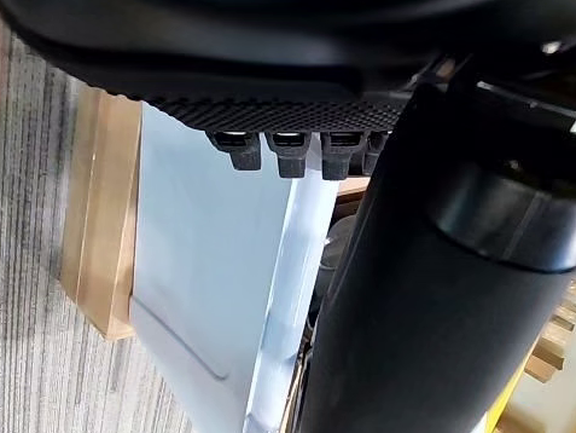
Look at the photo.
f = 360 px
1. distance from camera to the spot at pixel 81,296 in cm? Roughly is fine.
61
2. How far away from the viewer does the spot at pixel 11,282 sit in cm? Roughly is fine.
54
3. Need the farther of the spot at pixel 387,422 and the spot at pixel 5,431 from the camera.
spot at pixel 5,431
